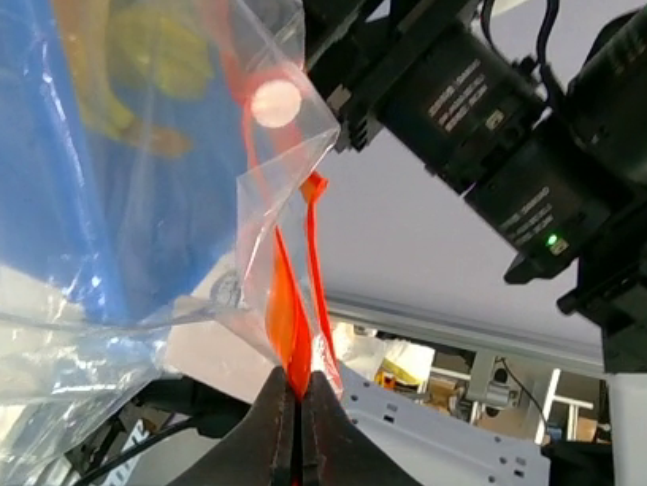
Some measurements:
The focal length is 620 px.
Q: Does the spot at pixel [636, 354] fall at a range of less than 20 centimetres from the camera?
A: no
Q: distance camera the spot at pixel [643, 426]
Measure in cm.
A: 32.8 centimetres
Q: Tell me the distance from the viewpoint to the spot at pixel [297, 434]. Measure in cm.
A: 10.4 centimetres
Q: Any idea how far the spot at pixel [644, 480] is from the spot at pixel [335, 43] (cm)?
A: 29.5 centimetres
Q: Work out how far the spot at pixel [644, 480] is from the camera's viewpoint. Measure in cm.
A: 34.7 centimetres
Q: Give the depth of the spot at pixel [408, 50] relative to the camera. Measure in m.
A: 0.262 metres
